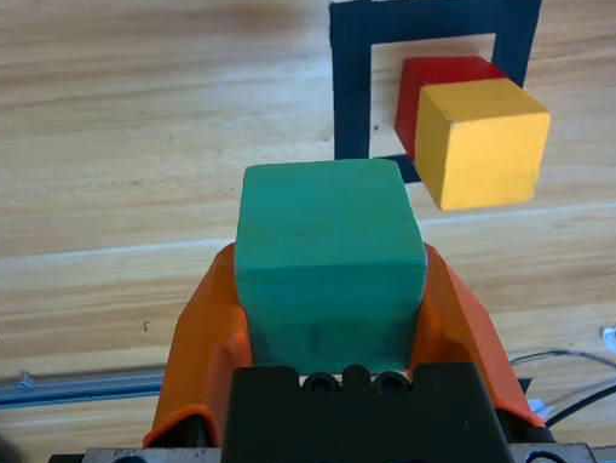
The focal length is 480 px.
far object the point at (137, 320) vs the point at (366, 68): The point at (137, 320).
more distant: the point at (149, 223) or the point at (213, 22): The point at (149, 223).
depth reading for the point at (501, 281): 0.34m.
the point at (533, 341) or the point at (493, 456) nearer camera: The point at (493, 456).
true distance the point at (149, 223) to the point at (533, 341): 0.30m.
